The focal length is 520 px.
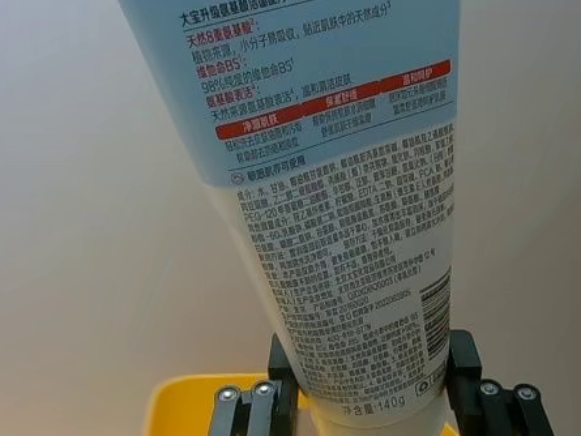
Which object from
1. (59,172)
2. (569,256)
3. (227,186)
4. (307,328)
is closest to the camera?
(227,186)

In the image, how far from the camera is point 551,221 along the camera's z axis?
473mm

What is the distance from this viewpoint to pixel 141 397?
16.73 inches

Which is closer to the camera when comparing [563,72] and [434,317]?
[434,317]

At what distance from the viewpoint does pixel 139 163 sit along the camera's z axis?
397 mm

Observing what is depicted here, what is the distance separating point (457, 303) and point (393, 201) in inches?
15.02

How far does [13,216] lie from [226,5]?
1.131 ft

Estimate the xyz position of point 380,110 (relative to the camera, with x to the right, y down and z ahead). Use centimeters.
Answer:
(2.0, -2.3, 11.1)

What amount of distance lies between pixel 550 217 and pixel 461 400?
391 mm

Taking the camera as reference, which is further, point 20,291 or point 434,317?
point 20,291

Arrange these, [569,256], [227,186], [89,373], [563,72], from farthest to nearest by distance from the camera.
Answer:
[569,256]
[563,72]
[89,373]
[227,186]

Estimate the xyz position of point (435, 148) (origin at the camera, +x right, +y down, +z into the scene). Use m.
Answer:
(0.034, -0.017, 0.120)

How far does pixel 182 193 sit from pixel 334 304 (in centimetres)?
29.5

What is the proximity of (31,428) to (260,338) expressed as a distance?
18.9cm

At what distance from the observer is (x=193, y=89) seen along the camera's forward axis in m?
0.102

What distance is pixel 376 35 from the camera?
0.345ft

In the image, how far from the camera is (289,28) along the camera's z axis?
0.328ft

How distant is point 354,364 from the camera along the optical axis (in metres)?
0.138

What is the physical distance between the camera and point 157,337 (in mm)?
420

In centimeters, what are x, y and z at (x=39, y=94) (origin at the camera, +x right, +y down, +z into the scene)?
(-17.2, -8.5, 37.7)

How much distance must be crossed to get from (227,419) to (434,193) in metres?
0.082

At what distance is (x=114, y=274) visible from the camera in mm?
405

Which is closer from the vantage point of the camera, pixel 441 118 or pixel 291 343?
pixel 441 118
